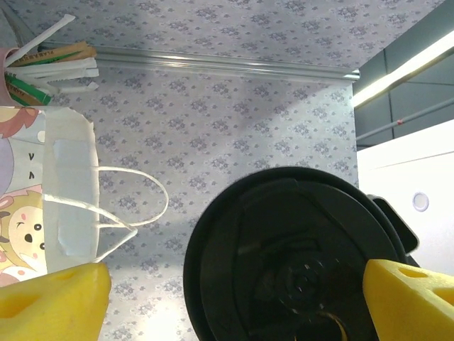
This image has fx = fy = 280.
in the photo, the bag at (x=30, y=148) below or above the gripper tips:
above
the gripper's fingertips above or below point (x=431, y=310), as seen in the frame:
above
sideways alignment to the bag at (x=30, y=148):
6.5 inches left
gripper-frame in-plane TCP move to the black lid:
0.7 inches right and 0.2 inches up
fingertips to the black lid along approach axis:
0.4 inches
